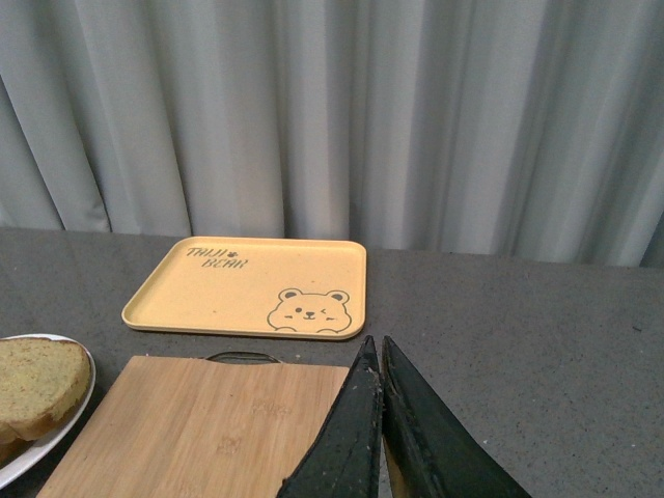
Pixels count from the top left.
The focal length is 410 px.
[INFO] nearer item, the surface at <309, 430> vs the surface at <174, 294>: The surface at <309, 430>
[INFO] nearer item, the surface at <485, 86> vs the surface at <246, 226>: The surface at <485, 86>
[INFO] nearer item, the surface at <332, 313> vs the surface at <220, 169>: The surface at <332, 313>
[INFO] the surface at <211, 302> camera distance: 22.1 in
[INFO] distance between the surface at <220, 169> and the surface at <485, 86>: 16.0 in
